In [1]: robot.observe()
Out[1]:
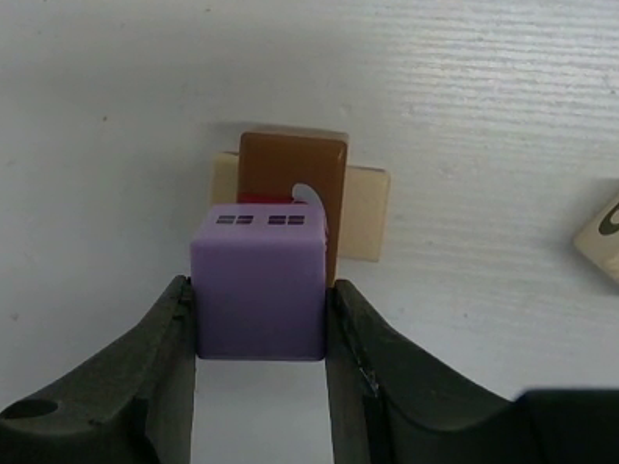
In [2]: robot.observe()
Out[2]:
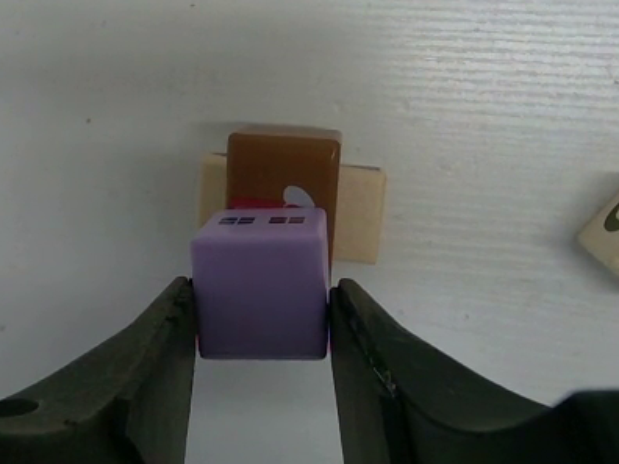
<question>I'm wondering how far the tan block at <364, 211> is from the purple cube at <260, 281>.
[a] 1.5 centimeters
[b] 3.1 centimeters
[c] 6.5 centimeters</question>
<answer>[c] 6.5 centimeters</answer>
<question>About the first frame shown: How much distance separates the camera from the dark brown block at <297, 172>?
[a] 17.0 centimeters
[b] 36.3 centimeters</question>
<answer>[a] 17.0 centimeters</answer>
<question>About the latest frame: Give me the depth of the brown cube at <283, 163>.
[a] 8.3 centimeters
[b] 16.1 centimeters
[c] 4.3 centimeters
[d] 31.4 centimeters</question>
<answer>[b] 16.1 centimeters</answer>
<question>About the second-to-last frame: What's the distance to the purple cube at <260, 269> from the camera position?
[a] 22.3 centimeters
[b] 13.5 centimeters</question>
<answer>[b] 13.5 centimeters</answer>
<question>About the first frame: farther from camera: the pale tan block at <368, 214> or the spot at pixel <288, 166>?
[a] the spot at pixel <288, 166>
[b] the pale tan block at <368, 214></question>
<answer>[b] the pale tan block at <368, 214></answer>
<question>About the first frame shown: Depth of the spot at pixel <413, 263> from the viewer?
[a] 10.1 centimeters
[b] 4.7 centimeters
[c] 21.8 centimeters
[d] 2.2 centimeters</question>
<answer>[c] 21.8 centimeters</answer>
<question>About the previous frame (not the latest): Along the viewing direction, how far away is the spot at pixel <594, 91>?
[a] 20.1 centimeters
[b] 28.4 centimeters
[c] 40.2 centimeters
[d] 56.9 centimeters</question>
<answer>[a] 20.1 centimeters</answer>
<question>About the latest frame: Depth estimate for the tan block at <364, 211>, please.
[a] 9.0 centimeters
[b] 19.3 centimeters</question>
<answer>[b] 19.3 centimeters</answer>
